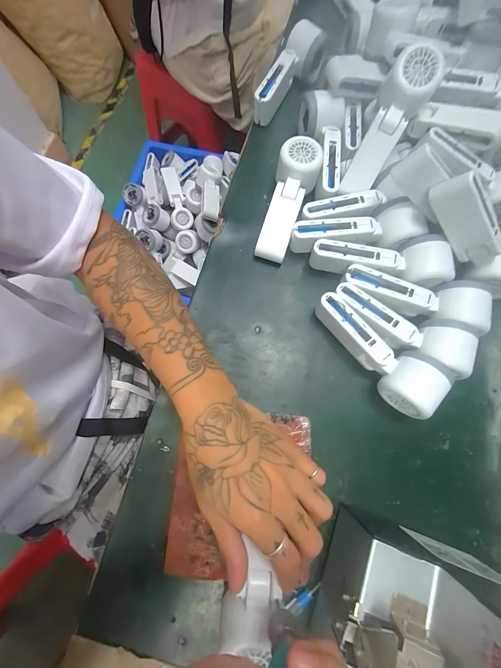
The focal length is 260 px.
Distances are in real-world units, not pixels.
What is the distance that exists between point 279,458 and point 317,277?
0.235 m

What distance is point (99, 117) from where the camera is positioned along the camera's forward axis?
137.6 cm

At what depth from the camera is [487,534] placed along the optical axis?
28.0cm

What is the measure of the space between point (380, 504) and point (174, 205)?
0.763 meters

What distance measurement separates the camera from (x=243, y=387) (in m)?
0.317

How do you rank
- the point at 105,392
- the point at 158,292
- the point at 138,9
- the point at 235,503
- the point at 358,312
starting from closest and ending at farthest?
the point at 235,503, the point at 158,292, the point at 358,312, the point at 105,392, the point at 138,9

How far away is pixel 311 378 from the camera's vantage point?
0.322 m

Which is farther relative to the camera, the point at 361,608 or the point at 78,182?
the point at 78,182

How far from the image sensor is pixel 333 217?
1.068 ft

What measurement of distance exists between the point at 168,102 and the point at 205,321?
37.22 inches

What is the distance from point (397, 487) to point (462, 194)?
0.317 meters

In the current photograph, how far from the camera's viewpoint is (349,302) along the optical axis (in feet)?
1.003

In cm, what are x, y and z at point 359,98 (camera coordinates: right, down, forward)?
(15.6, -33.7, 37.8)

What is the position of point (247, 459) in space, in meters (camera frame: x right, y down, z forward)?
(-0.002, 0.098, 0.206)

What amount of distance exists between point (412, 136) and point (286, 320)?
0.308 meters

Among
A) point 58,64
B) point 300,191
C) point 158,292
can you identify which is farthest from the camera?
point 58,64

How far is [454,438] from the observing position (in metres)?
0.307

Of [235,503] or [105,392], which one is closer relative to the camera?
[235,503]

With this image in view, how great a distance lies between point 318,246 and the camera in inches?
12.58

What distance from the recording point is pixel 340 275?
349 millimetres

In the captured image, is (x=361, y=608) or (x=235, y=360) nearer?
(x=361, y=608)

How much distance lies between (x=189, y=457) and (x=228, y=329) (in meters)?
0.163

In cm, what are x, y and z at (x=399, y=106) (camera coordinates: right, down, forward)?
(17.9, -27.3, 31.6)
